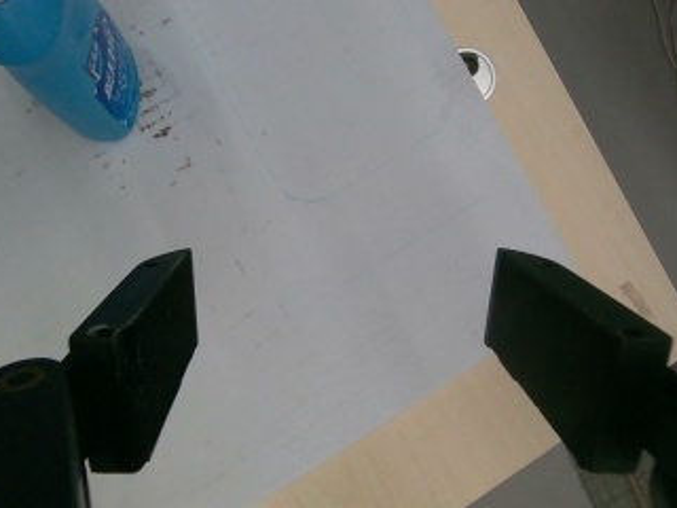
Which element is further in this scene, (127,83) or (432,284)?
(432,284)

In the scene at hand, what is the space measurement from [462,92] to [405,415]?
11.75 inches

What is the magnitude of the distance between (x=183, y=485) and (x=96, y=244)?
21.4 centimetres

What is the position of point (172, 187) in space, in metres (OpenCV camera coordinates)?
(-0.139, -0.056, 0.374)

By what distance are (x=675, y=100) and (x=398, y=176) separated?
1.214m

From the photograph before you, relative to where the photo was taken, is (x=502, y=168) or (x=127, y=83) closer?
(x=127, y=83)

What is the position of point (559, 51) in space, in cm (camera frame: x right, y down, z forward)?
(54.9, -50.5, 119.0)

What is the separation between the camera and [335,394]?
1.317 feet

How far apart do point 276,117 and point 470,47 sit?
203 millimetres

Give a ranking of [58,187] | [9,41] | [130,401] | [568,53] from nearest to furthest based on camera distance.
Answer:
[130,401]
[9,41]
[58,187]
[568,53]

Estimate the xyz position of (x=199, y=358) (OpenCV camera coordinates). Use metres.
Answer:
(-0.117, 0.088, 0.378)

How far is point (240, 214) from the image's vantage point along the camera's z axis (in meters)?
0.386

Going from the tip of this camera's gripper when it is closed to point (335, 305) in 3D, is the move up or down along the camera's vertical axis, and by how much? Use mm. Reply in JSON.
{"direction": "down", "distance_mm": 39}

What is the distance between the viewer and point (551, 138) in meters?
0.465

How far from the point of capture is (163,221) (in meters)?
0.373

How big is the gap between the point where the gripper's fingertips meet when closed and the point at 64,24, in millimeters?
211

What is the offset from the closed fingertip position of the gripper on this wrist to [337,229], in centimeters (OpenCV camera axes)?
(-0.1, -2.8, 28.9)

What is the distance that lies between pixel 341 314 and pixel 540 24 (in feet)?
3.656

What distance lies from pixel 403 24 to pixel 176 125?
220mm

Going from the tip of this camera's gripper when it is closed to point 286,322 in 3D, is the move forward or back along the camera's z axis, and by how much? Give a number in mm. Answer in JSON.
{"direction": "forward", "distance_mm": 280}

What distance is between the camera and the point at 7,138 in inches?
13.76

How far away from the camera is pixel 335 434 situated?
1.317 ft

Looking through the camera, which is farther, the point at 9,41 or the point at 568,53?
the point at 568,53

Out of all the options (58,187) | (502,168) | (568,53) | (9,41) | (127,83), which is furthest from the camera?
(568,53)

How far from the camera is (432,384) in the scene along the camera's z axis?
41.9cm

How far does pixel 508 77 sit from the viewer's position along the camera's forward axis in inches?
17.94

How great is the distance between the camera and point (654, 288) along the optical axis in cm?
49.2
